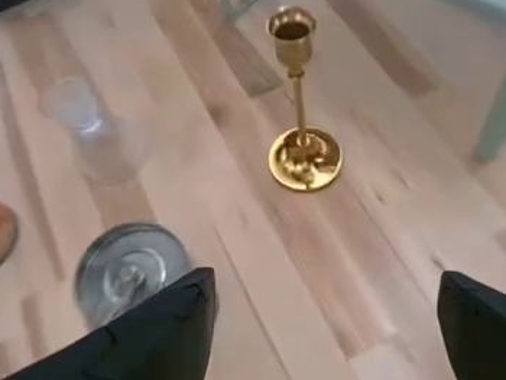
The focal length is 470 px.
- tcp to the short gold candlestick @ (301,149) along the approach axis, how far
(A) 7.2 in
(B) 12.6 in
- (B) 12.6 in
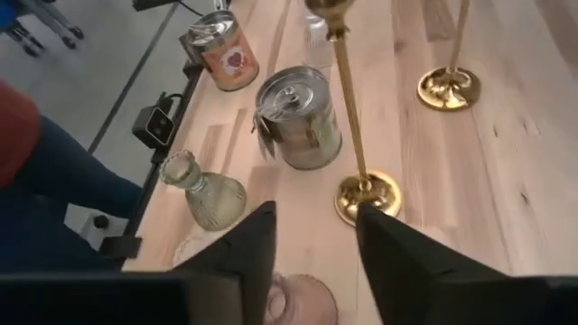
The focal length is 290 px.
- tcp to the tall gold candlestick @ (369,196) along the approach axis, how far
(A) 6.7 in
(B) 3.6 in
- (A) 6.7 in
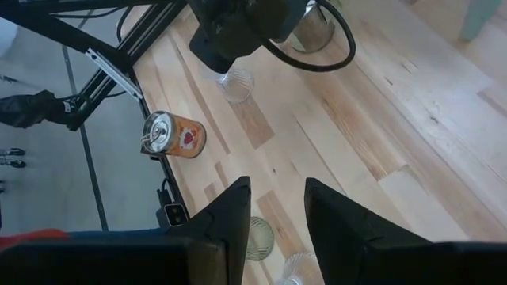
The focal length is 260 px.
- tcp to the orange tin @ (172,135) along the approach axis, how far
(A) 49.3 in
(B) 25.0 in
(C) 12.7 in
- (C) 12.7 in
